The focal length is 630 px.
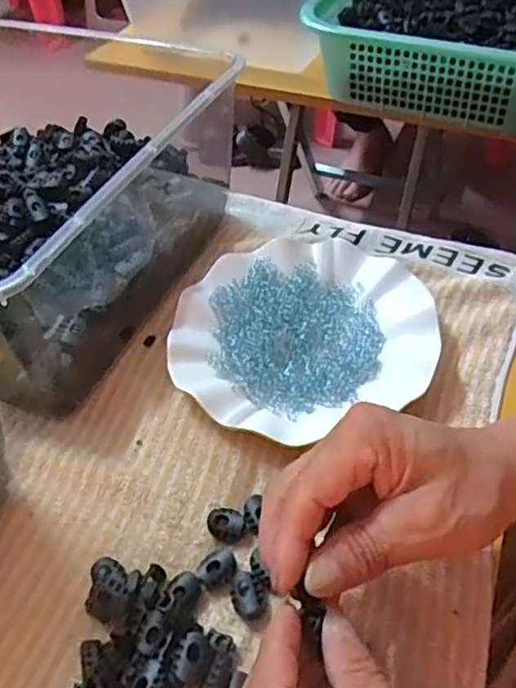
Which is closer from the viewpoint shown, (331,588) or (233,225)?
(331,588)

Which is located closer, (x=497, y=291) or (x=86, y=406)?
(x=86, y=406)

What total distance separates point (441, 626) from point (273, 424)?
140 millimetres

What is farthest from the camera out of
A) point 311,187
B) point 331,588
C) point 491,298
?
point 311,187

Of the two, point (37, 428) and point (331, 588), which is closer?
point (331, 588)

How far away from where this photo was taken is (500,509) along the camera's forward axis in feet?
0.94

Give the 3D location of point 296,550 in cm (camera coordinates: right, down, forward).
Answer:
(1.7, 8.8, 28.2)

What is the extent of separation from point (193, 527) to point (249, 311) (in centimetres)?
15.9

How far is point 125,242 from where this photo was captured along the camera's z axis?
0.45 m

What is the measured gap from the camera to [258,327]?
45.6 centimetres

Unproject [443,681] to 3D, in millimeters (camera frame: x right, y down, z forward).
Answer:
(88, 159, 318)

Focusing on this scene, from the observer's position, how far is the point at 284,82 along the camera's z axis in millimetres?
732

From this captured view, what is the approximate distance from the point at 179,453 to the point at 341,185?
106.9 cm

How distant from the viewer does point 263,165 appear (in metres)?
1.50

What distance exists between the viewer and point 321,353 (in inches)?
17.46

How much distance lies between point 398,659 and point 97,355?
10.28 inches

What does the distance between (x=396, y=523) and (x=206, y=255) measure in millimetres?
310

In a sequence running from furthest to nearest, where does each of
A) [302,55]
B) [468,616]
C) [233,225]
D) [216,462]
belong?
[302,55], [233,225], [216,462], [468,616]

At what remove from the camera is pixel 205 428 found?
42.1 cm

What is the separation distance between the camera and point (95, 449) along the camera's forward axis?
416 mm

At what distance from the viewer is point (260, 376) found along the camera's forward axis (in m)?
0.43

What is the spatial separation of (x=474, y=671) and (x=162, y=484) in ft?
0.64

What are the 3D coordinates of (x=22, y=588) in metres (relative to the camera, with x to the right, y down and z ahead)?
(-0.130, 0.134, 0.365)
